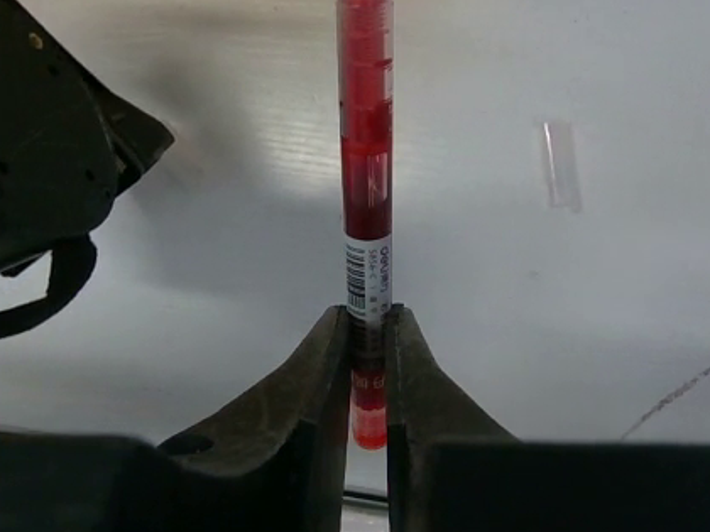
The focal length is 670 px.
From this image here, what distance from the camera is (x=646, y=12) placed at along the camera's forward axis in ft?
0.995

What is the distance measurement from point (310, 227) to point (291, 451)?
273mm

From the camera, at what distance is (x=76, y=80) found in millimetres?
162

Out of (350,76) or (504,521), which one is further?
(350,76)

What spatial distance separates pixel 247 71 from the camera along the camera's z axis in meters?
0.344

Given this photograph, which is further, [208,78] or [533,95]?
[208,78]

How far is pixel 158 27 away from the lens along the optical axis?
1.157ft

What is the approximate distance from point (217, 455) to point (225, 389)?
293 mm

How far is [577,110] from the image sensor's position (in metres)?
0.312

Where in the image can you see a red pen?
(367, 92)

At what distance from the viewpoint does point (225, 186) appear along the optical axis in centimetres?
35.0

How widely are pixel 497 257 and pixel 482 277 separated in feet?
0.041

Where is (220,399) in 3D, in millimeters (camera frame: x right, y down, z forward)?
(-70, 70, 358)

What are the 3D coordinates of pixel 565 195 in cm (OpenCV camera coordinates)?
(10.2, -3.5, 31.6)

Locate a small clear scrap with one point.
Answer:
[560,162]

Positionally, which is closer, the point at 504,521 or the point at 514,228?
the point at 504,521

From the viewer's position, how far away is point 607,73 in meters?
0.308

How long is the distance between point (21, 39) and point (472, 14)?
0.229 metres

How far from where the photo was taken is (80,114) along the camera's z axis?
160 millimetres
